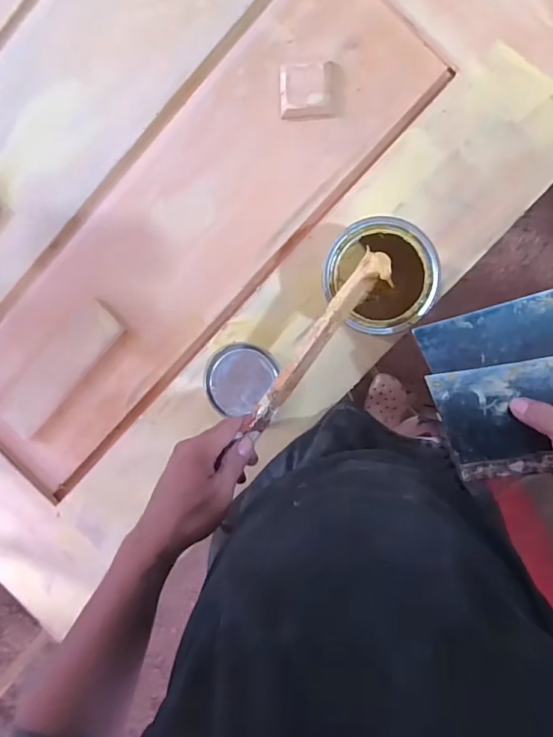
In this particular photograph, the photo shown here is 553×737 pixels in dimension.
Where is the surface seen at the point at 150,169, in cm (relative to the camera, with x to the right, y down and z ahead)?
(-15.4, -24.8, 58.9)

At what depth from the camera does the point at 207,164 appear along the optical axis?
0.573 metres

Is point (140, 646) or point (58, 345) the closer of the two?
point (140, 646)

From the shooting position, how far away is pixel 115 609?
1.224 feet

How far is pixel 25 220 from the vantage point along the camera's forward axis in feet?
2.109

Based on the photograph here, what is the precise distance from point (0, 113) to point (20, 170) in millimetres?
67

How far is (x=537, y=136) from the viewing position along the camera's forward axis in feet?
1.625

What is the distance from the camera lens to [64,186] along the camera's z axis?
2.100ft

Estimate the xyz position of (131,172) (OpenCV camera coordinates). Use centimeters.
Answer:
(-17.8, -24.5, 59.4)

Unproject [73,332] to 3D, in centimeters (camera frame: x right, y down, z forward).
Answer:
(-25.8, -4.7, 62.0)

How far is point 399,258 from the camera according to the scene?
50.6 centimetres

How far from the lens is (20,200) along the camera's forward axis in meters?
0.635

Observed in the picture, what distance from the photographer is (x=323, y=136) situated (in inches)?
21.21

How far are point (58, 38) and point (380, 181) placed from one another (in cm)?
43.2

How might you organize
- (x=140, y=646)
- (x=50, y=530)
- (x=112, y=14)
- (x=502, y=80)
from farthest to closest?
(x=50, y=530), (x=112, y=14), (x=502, y=80), (x=140, y=646)

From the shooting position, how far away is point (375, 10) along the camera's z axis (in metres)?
0.524

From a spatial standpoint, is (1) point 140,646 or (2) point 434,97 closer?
(1) point 140,646

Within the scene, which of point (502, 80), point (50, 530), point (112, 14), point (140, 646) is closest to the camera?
point (140, 646)

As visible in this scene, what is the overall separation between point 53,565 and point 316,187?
59.9cm

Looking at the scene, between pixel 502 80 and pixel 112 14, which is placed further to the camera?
pixel 112 14

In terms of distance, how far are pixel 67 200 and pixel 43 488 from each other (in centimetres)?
38.4

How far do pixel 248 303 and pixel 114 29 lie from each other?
1.209ft

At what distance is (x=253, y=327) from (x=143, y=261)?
16.4cm
